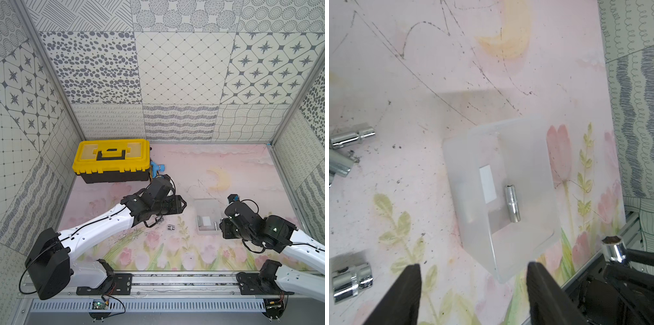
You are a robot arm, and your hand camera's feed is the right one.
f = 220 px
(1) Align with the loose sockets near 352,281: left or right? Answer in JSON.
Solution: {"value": "left"}
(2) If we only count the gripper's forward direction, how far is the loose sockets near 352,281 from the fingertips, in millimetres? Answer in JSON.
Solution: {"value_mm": 54}
